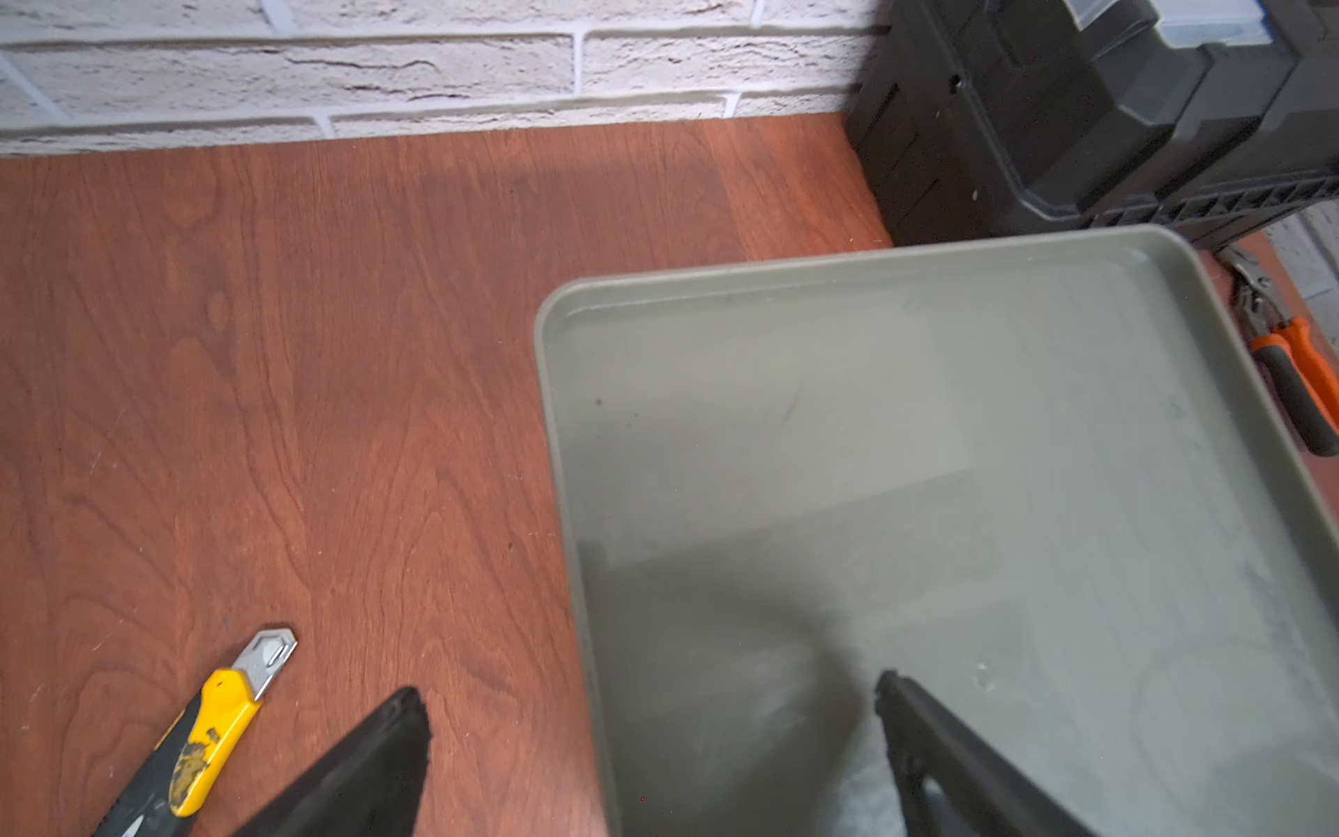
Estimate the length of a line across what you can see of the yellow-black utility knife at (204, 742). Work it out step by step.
Real size ≈ 3.0 cm
Endpoints: (175, 721), (226, 758)
Apparent size = √((226 - 175)² + (758 - 721)²) = 63 px
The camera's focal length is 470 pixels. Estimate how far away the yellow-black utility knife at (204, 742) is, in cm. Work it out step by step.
Depth = focal length × real size / apparent size = 470 × 3.0 / 63 = 22.4 cm
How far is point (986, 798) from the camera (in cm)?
6.4
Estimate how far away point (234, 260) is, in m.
0.317
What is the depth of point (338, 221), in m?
0.336
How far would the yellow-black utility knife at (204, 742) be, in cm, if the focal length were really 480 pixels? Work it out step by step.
Depth = focal length × real size / apparent size = 480 × 3.0 / 63 = 22.9 cm
